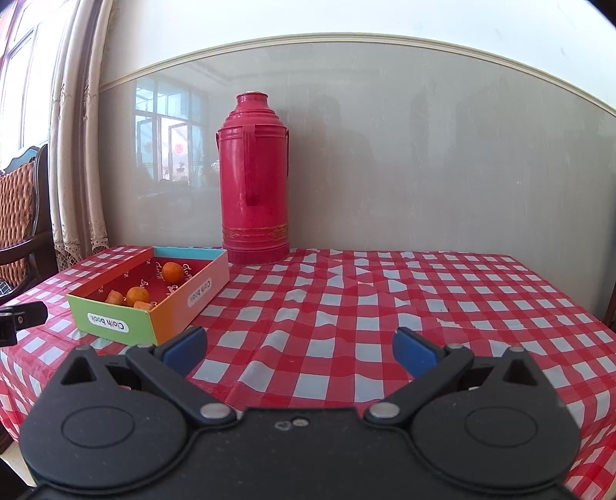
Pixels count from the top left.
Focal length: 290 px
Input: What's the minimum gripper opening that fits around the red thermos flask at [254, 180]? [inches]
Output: around 5.6 inches
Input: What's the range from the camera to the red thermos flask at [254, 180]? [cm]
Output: around 52.3 centimetres
